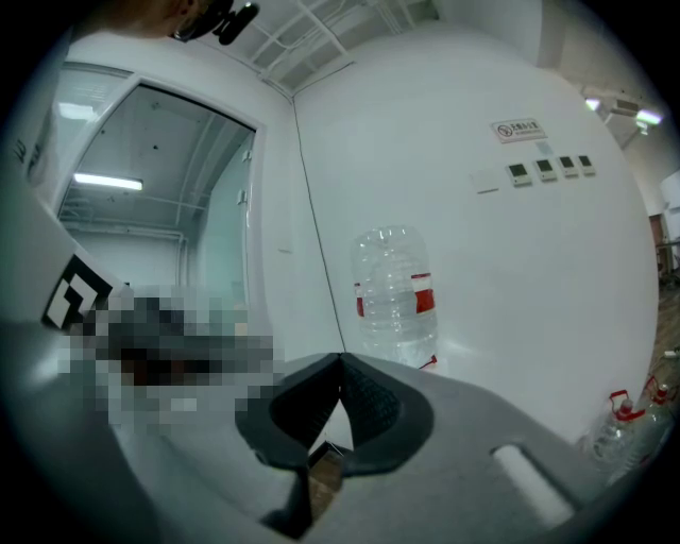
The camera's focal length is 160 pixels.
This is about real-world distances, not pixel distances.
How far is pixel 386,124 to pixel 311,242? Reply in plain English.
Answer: The 3D distance between pixel 386,124 and pixel 311,242 comes to 76.7 cm.
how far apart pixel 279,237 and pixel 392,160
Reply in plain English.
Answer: Going straight from pixel 279,237 to pixel 392,160 covers 72.7 cm.
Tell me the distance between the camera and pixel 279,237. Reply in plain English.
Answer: Measured from the camera, pixel 279,237 is 90.4 cm away.
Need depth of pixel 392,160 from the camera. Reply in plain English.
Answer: The photo places pixel 392,160 at a depth of 64.1 cm.
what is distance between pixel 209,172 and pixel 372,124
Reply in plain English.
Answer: The straight-line distance between pixel 209,172 and pixel 372,124 is 279.8 cm.
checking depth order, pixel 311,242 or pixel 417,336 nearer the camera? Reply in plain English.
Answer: Comparing pixel 311,242 with pixel 417,336, the nearer to the camera is pixel 417,336.
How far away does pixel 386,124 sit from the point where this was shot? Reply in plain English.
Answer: The camera is separated from pixel 386,124 by 65.1 cm.
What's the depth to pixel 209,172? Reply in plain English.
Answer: The distance from the camera to pixel 209,172 comes out to 196.8 cm.
